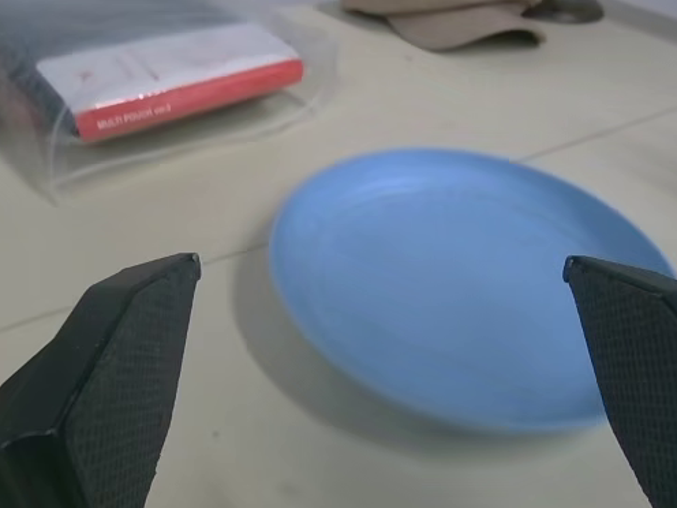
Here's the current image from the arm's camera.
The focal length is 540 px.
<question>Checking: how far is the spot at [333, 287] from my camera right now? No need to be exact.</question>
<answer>25 centimeters</answer>
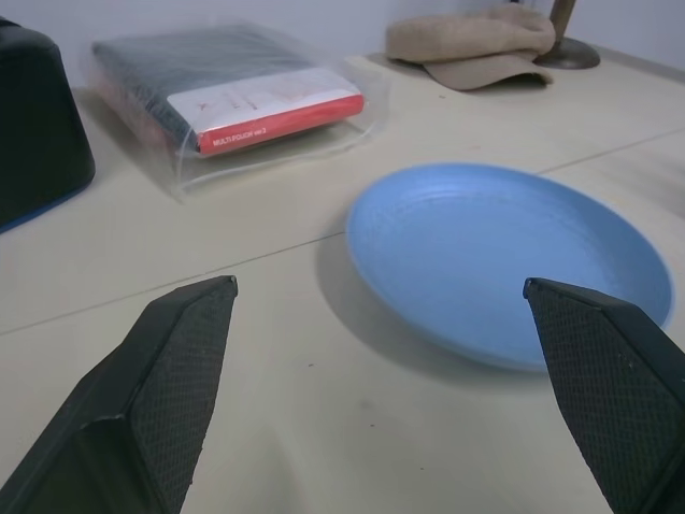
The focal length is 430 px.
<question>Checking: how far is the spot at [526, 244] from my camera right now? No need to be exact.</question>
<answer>28 centimeters</answer>
